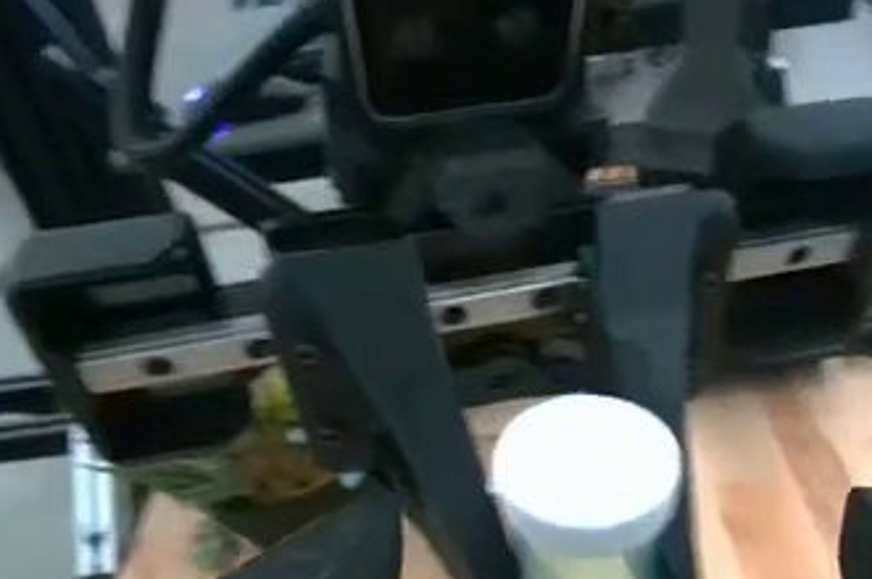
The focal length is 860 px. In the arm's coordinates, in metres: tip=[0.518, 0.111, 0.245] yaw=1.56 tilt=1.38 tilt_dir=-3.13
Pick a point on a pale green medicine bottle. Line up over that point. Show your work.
Pale green medicine bottle: at (583, 472)
Going straight down, the gripper lands at: (631, 536)
Gap right in the image: about -0.005 m
Gap up in the image: about 0.011 m
Image right, in the arm's axes = (cos(yaw), sin(yaw)) = (cos(1.56), sin(1.56)) = (0.011, 1.000)
Image up, in the arm's axes = (-sin(yaw), cos(yaw)) = (-1.000, 0.011)
Move = gap right * image right + gap up * image up = -0.005 * (0.011, 1.000) + 0.011 * (-1.000, 0.011) = (-0.011, -0.005) m
New position = tip + move = (0.518, 0.111) + (-0.011, -0.005) = (0.507, 0.106) m
Length of the move = sqrt((-0.011)^2 + (-0.005)^2) = 0.012 m
Lined up before the move (within 0.02 m)? 0.012 < 0.02, so yes
